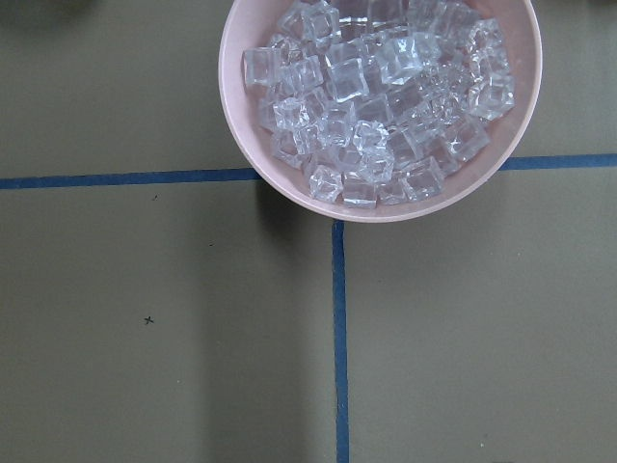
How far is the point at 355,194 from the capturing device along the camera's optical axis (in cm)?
32.1

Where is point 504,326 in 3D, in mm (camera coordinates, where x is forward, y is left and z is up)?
(364, -159, -79)

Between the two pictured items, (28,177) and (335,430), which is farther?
(28,177)

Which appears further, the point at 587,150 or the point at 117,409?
the point at 117,409

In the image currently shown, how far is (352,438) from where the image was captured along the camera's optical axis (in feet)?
1.222

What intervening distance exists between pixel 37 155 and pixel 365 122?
30.2 centimetres

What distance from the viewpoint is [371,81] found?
31.2 centimetres

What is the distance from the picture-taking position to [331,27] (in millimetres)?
321

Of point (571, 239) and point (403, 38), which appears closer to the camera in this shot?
point (403, 38)

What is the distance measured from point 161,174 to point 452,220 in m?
0.254

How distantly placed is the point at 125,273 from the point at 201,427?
0.149 metres

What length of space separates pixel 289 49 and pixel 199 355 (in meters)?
0.261

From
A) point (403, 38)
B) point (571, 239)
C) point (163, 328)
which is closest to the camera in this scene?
point (403, 38)

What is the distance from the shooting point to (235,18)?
0.298 meters

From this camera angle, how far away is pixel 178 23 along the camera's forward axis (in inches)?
15.62

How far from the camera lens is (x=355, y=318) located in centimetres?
37.5

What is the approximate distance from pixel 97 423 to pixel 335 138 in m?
0.323

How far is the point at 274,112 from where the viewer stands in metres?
0.329

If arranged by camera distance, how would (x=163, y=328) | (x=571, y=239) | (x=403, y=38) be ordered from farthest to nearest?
(x=163, y=328)
(x=571, y=239)
(x=403, y=38)

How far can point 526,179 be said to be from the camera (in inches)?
14.38

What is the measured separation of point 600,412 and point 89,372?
43.1 centimetres

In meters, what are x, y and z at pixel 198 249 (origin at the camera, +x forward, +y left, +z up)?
(0.389, 0.097, -0.017)

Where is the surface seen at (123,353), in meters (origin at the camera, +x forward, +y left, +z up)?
(0.393, 0.164, -0.109)
